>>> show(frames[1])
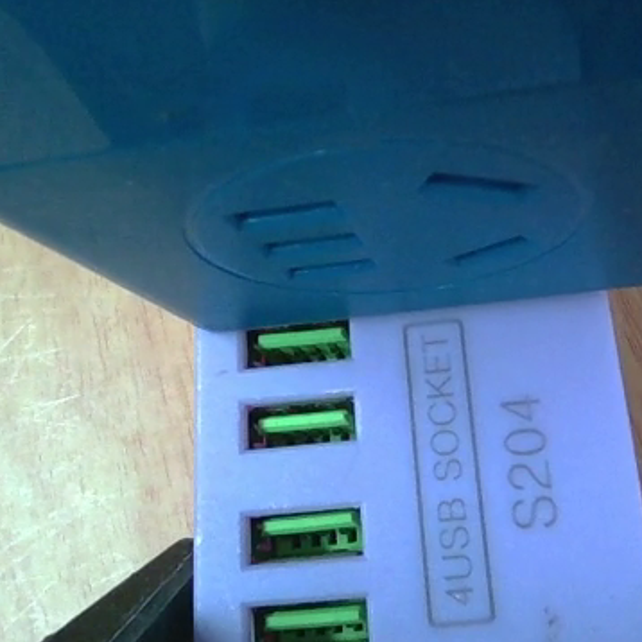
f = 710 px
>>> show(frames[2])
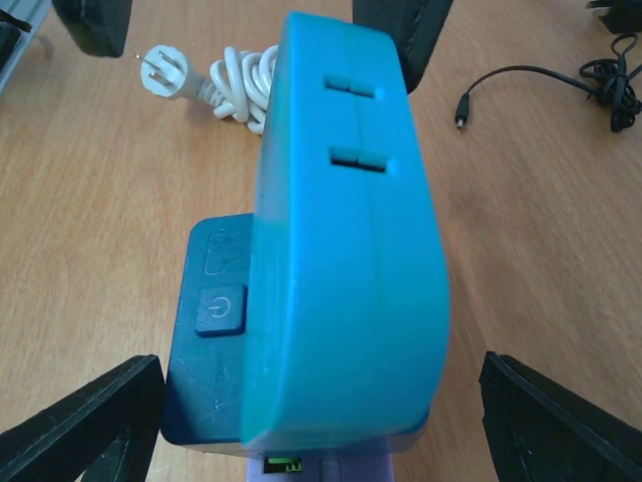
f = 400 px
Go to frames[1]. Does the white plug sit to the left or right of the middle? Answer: right
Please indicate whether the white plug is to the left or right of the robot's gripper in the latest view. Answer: left
